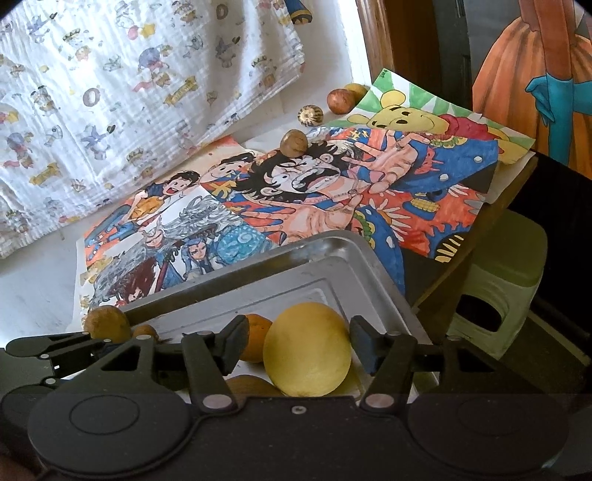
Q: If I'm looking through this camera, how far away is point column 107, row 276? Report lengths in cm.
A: Maybe 31.1 cm.
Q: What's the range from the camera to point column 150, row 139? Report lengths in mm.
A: 423 mm, roughly.
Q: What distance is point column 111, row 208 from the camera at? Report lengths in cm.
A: Maybe 46.5 cm.
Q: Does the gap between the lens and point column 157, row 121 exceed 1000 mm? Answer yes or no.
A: no
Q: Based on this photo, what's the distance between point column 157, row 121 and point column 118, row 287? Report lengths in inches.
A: approx 12.2 in
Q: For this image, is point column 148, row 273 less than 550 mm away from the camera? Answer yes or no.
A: yes
